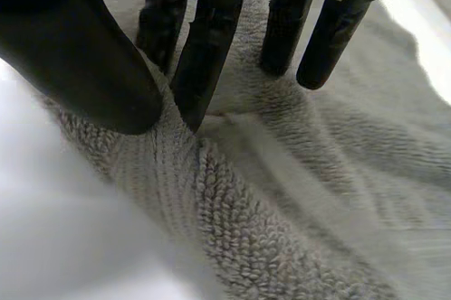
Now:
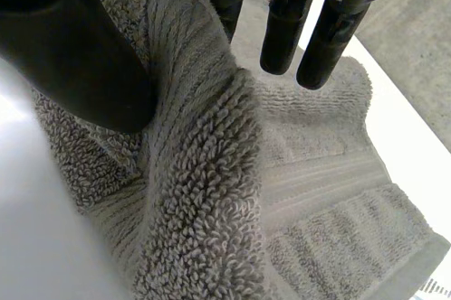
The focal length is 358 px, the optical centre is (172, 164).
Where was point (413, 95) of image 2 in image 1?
out of view
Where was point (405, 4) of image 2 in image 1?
out of view
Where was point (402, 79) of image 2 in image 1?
out of view
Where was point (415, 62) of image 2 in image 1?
out of view
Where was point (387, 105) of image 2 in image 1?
out of view
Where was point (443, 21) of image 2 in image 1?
out of view
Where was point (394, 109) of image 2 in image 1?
out of view
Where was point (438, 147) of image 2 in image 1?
out of view
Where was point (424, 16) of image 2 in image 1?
out of view
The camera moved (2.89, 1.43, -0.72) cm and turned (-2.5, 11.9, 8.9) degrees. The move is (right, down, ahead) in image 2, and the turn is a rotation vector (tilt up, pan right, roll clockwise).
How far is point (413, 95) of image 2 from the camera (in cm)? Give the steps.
Same point in image 1: out of view, so can't triangulate
Estimated depth ≈ 59.7 cm
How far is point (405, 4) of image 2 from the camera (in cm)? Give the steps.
Same point in image 1: out of view, so can't triangulate
Estimated depth ≈ 59.4 cm
